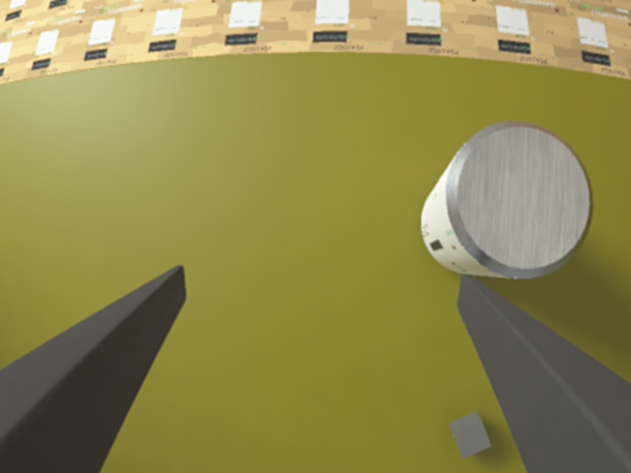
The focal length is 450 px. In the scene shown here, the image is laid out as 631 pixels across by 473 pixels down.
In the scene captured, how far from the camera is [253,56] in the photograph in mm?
316

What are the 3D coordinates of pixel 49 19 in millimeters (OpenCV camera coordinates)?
(-847, -684, 1135)

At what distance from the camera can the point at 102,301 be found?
0.321 metres

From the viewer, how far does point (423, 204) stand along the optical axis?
29.1 cm

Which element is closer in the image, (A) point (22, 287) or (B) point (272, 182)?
(B) point (272, 182)

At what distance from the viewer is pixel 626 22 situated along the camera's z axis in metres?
0.881

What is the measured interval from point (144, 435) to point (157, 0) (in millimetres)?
1153

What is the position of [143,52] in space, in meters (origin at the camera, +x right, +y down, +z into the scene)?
(-0.459, -0.488, 1.064)

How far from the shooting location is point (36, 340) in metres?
0.330

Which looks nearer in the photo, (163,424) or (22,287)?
(163,424)

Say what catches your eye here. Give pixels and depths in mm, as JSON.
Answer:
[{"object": "can", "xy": [509, 204], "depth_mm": 166}, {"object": "cube", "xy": [469, 434], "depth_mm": 257}]

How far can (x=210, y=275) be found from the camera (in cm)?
30.9

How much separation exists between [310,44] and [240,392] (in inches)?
35.32

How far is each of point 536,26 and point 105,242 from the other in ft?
3.461

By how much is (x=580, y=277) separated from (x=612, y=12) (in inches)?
41.41

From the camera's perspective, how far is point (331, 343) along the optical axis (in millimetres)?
294

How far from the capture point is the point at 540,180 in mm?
165
